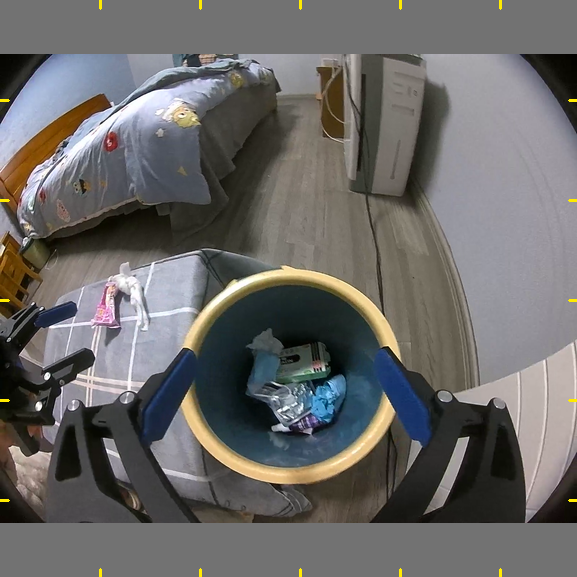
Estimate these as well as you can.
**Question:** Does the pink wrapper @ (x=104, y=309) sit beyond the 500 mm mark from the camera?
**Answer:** No

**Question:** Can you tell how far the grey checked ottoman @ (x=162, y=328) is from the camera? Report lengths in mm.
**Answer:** 304 mm

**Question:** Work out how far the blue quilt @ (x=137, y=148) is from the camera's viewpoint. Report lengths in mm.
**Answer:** 440 mm

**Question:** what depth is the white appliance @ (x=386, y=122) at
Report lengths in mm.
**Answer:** 519 mm

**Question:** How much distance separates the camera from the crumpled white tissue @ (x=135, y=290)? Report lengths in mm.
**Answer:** 328 mm

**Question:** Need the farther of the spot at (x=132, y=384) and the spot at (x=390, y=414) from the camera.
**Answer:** The spot at (x=132, y=384)

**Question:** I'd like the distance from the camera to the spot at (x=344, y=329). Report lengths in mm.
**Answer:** 325 mm

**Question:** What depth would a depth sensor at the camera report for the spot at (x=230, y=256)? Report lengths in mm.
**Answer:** 442 mm

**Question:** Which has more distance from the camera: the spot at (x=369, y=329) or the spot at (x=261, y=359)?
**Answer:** The spot at (x=261, y=359)

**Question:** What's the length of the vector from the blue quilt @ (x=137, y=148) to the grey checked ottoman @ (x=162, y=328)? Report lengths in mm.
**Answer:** 553 mm

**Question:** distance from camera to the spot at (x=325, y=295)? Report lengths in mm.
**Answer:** 291 mm

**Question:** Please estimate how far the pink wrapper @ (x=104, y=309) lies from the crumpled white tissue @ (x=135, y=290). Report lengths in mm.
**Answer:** 91 mm

